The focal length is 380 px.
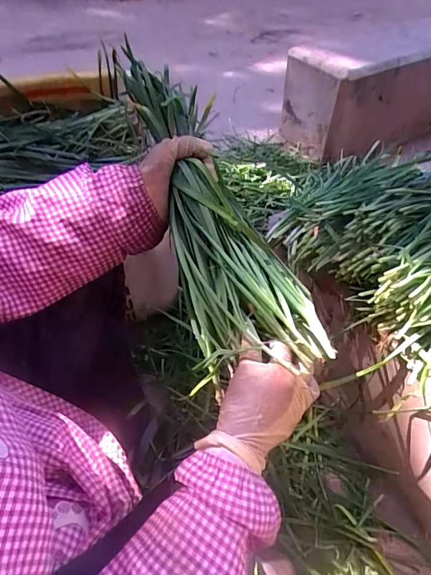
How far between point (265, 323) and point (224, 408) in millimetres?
98

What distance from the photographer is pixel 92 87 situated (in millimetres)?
766

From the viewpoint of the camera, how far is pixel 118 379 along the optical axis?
631 millimetres

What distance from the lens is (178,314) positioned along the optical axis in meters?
0.798

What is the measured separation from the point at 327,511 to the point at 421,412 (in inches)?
9.42

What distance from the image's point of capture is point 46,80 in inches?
29.47

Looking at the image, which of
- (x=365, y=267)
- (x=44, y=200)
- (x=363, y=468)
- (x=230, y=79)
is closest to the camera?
(x=44, y=200)

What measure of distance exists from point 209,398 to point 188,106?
0.492 metres

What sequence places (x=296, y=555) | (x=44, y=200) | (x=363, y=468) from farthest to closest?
(x=363, y=468) → (x=296, y=555) → (x=44, y=200)

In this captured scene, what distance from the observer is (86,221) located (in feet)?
1.217

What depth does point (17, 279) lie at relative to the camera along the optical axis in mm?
374

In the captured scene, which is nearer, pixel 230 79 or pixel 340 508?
pixel 340 508

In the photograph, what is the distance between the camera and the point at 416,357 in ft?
1.447

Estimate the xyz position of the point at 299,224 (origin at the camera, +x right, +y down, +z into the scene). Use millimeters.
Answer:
(125, -92, 561)

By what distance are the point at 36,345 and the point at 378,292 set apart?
0.396 m

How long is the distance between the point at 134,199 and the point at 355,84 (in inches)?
44.50

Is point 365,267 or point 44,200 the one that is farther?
point 365,267

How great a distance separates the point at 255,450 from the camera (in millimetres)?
303

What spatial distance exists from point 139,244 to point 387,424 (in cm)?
49.7

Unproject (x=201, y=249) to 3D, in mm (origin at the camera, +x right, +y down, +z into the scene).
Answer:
(-13, -38, 375)

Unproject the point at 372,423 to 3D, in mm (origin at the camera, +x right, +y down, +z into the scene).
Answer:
(265, 230, 642)

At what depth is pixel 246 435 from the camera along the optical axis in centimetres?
30.2

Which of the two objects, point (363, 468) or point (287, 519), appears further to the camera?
point (363, 468)
